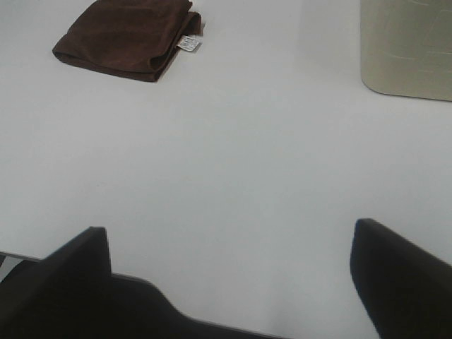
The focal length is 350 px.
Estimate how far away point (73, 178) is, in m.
0.391
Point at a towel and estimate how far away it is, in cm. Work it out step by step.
Location: (128, 36)
Endpoints: (58, 41), (200, 41)
Span in the image = 200 - 58 = 142 px
Real span ≈ 19.7 cm
Depth = focal length · real span / span in the image = 350 · 19.7 / 142 = 48.6 cm
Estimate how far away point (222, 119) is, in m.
0.427
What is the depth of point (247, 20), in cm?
51.8
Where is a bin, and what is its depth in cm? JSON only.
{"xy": [406, 46], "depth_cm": 35.2}
